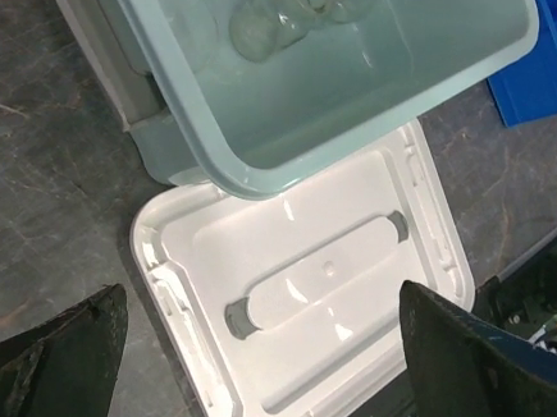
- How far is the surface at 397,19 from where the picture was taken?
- 43.7 centimetres
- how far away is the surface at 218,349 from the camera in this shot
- 35.6 centimetres
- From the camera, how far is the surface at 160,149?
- 29.4 centimetres
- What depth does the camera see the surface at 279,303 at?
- 39.1 centimetres
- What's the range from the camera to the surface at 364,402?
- 41.7 centimetres
